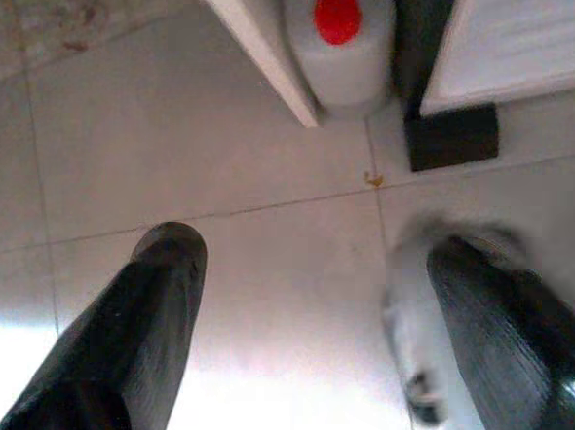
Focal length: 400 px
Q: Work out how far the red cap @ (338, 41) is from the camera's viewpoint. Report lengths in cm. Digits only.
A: 34
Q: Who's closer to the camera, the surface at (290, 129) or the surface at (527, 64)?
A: surface at (527, 64)
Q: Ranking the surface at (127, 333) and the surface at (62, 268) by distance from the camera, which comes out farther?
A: surface at (62, 268)
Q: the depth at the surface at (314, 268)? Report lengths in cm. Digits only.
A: 58
